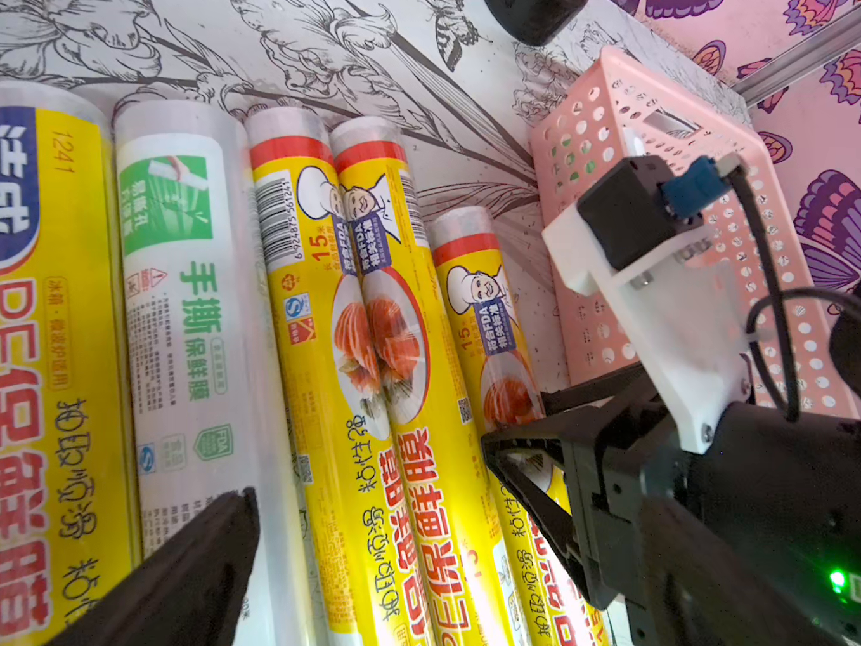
Operator: Say the pink basket at x=594, y=135 is blown leftward. Does it drift toward the middle or the edge of the image?
Robot: the middle
Operator: If the roll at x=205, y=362 were shoved to the left across the picture, would it head toward the edge or the middle?
Robot: the edge
Operator: For a grab at the centre of this view, which way should the robot correct to get the roll, right or left?
Robot: left
